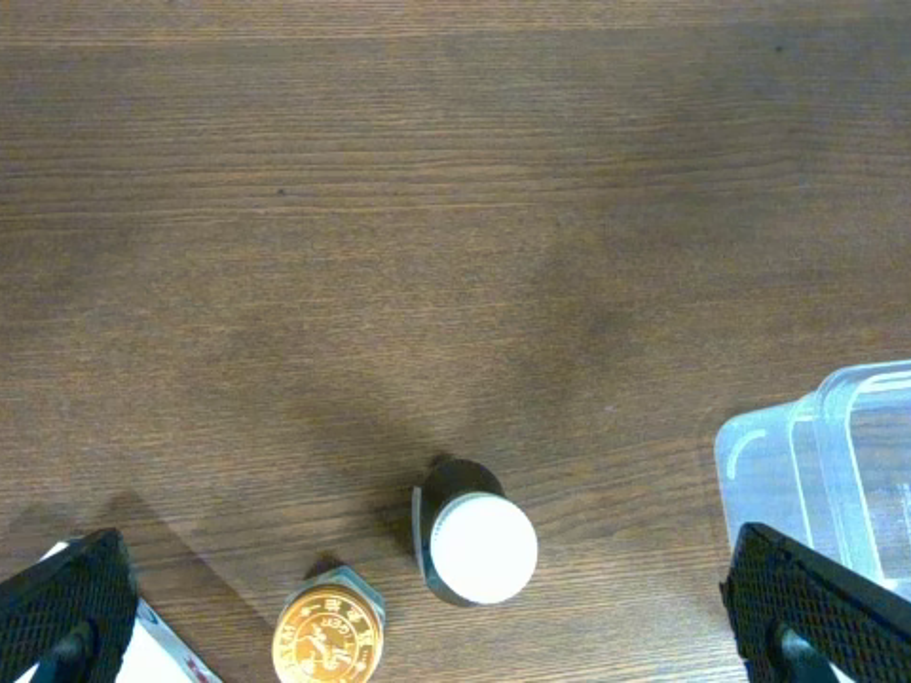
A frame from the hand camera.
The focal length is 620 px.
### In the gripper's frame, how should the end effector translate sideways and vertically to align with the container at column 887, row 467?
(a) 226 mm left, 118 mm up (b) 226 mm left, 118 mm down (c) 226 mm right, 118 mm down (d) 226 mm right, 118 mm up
(c)

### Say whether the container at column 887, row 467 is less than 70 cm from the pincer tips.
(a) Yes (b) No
(a)

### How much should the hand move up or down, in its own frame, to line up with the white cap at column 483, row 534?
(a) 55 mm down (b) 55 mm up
(a)

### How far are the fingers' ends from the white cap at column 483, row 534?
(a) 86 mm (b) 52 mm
(a)

